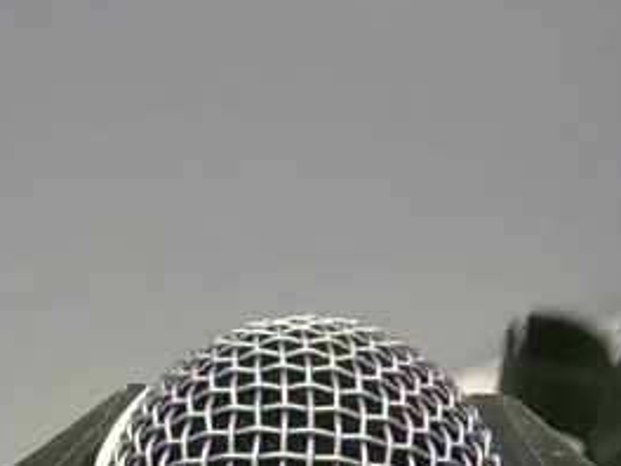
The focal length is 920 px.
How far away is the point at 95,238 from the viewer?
0.68 m

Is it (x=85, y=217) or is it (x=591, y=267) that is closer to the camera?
(x=85, y=217)

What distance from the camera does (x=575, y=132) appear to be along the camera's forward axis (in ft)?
2.71

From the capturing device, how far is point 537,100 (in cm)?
78.8

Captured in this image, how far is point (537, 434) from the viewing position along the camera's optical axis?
11.8 centimetres

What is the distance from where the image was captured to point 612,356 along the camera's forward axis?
16.78 inches

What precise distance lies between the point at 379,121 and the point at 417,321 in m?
0.22

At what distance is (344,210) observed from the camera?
2.491 feet

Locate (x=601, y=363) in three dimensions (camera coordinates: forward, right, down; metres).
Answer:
(0.418, 0.135, 0.061)

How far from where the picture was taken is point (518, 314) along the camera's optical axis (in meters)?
0.92

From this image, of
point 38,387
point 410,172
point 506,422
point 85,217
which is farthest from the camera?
point 410,172

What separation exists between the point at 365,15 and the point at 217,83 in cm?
11.9

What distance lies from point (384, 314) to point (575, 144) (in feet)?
0.76

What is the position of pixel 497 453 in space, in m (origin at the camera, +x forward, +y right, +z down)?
(0.113, 0.023, 0.028)

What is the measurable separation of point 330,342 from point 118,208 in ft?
1.90

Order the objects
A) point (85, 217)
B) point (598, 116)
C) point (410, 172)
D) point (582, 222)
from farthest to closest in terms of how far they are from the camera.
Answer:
1. point (582, 222)
2. point (598, 116)
3. point (410, 172)
4. point (85, 217)

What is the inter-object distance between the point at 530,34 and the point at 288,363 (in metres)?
0.69

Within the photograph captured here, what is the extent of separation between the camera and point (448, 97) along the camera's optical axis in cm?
74.7

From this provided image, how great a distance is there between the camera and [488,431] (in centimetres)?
11.4

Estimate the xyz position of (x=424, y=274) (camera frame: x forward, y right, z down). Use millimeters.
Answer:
(833, 104, 38)

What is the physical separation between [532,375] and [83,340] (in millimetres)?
398

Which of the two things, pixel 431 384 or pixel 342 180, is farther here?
pixel 342 180
